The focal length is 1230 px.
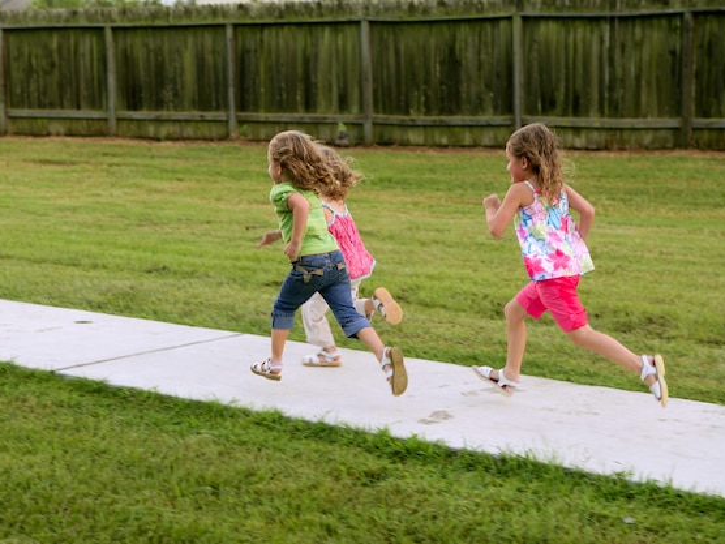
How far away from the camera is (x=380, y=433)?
4.74 metres

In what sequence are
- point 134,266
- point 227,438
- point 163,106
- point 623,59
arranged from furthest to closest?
point 163,106
point 623,59
point 134,266
point 227,438

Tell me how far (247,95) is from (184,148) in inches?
48.0

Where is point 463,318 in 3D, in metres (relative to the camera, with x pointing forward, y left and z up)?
(7.51, -0.62, -0.29)

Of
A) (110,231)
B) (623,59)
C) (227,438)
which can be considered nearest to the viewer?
(227,438)

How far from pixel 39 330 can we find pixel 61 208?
650 cm

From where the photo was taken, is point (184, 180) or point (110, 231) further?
point (184, 180)

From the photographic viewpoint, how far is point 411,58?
16848 mm

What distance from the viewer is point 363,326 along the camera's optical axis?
5.58 m

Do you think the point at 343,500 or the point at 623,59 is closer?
the point at 343,500

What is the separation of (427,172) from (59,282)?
777 centimetres

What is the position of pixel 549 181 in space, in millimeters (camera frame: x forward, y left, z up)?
(5243, -800, 385)

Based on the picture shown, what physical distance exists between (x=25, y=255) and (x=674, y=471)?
6.71 m

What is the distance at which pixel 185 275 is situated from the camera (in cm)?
889

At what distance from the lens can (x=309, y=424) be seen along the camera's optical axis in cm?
494

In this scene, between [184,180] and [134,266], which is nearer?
[134,266]

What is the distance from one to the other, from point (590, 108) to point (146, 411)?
457 inches

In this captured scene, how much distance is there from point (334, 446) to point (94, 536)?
111 centimetres

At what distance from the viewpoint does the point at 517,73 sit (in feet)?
52.4

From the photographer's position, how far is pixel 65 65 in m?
19.6

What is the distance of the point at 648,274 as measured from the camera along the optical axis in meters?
9.00

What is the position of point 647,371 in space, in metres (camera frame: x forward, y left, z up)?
(5.12, -1.19, -0.41)

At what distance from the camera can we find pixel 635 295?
8166 millimetres
